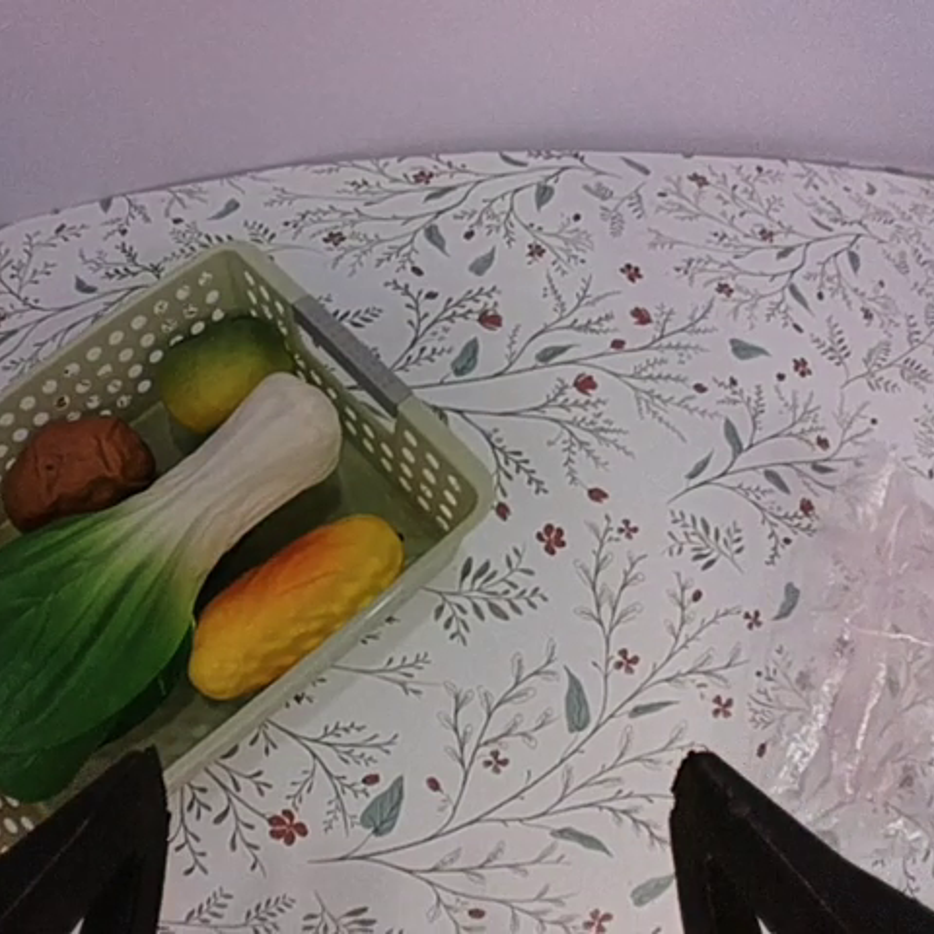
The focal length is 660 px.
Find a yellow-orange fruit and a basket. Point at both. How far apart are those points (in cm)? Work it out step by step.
Yellow-orange fruit: pixel (292, 602), depth: about 28.1 cm
Basket: pixel (405, 471), depth: about 33.4 cm
Gap in the image plane: about 7.4 cm
Depth gap = 33.4 - 28.1 = 5.3 cm
Total distance = sqrt(gap in the image plane^2 + depth gap^2) = sqrt(7.4^2 + 5.3^2) = 9.1 cm
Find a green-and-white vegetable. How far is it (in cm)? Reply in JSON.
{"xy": [32, 656], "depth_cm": 23.4}
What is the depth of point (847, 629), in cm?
33.7
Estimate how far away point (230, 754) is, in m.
0.304
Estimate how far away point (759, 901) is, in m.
0.063
